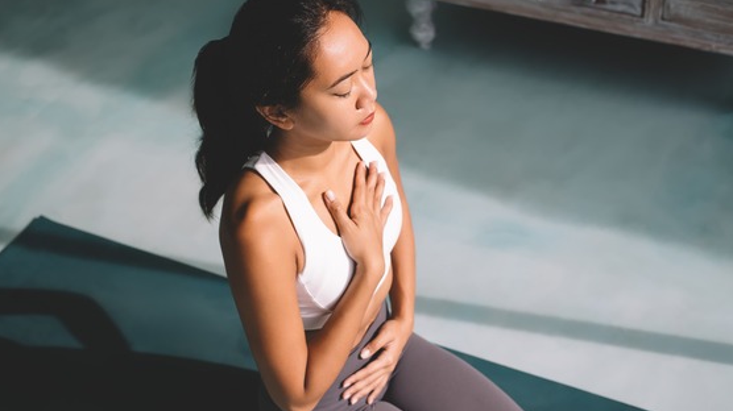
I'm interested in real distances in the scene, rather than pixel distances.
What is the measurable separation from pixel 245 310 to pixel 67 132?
1.94 m

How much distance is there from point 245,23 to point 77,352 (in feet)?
4.66

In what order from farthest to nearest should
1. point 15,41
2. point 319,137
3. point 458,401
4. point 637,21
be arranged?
point 15,41, point 637,21, point 458,401, point 319,137

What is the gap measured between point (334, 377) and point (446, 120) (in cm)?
160

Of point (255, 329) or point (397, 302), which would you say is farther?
point (397, 302)

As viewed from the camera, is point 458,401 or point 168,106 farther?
point 168,106

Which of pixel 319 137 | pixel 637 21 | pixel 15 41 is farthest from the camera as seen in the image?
pixel 15 41

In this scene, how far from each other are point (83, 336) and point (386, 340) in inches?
40.7

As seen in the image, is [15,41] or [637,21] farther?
[15,41]

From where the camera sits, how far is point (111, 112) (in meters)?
3.79

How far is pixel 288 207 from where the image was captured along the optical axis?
2.01m

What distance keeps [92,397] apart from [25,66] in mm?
1620

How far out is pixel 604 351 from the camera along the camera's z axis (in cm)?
285

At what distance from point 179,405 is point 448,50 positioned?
5.28 feet

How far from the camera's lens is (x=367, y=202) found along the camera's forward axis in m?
2.16

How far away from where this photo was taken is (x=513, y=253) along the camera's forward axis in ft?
10.3

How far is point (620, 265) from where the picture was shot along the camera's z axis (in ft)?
10.1

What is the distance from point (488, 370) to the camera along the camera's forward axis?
282 cm

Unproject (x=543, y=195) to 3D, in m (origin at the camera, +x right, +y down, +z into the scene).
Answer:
(0.51, -0.03, 3.29)

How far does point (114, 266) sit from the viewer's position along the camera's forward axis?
10.5ft

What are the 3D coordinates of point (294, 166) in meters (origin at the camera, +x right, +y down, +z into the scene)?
(-0.13, -0.07, 2.07)

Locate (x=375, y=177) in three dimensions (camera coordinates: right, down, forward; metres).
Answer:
(0.02, -0.05, 2.19)

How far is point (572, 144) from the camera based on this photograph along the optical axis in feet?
11.3
